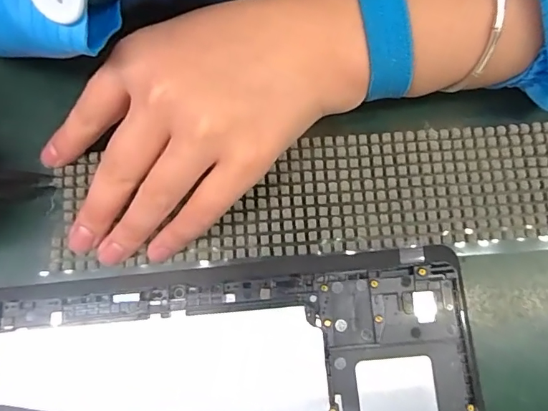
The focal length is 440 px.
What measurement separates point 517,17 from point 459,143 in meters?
0.06

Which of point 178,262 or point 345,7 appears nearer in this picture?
point 345,7

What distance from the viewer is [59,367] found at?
187 mm

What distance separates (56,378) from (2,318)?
0.113 ft

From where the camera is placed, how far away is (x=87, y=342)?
187 mm

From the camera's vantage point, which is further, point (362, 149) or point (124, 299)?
point (362, 149)

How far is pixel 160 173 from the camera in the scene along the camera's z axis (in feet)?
0.62

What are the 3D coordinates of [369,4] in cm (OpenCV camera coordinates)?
(4.0, -8.3, 18.2)

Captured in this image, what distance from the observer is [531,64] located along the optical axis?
7.62 inches

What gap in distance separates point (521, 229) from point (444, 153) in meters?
0.05

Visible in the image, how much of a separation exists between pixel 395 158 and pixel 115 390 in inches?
6.41

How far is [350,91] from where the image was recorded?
19.1 centimetres

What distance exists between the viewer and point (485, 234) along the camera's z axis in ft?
0.69

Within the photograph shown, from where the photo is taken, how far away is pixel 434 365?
18.0 cm

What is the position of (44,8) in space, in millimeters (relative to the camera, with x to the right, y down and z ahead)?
(-75, -65, 150)

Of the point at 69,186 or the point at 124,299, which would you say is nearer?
the point at 124,299

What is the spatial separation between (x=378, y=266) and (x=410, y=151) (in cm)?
6.6

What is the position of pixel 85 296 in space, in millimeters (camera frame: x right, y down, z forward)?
(-80, 38, 193)

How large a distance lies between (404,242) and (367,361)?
0.06 meters

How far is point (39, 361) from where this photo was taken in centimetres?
18.8

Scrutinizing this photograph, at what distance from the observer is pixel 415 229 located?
0.701 ft
